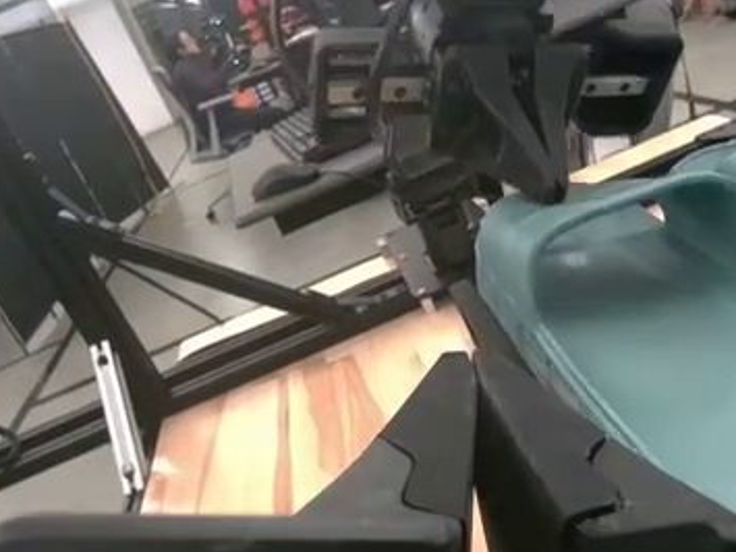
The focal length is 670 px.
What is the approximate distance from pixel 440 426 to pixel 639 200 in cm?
21.7

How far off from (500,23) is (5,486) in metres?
0.697

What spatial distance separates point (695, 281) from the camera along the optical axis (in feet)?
0.862

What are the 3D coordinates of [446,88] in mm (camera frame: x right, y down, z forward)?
(37, -88, 311)

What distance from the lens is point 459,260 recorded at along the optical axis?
2.303 feet

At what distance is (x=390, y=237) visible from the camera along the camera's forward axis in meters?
0.857

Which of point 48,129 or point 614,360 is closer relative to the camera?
point 614,360

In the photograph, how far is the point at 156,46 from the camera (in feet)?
15.224

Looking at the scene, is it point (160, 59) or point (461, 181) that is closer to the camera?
point (461, 181)

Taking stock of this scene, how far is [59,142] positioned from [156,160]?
2.586 ft

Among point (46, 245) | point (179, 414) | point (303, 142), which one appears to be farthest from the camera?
point (303, 142)

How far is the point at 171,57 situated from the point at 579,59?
4.807m

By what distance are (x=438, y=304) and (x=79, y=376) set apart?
9.272 feet

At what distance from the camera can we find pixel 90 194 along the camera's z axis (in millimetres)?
4445

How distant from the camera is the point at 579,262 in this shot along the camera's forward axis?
0.948 feet

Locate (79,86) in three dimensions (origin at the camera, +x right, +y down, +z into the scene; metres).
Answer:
(-1.920, -1.274, 4.576)

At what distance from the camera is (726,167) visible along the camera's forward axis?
0.884ft

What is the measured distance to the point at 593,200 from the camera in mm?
269

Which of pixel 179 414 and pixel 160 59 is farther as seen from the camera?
pixel 160 59

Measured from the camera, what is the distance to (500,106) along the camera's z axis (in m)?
0.298

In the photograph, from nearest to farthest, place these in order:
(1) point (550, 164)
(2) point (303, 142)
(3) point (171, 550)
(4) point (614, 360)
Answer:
(3) point (171, 550) → (4) point (614, 360) → (1) point (550, 164) → (2) point (303, 142)

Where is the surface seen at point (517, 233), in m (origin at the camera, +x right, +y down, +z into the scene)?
(0.061, -0.017, 0.269)

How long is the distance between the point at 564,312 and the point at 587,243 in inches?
1.89
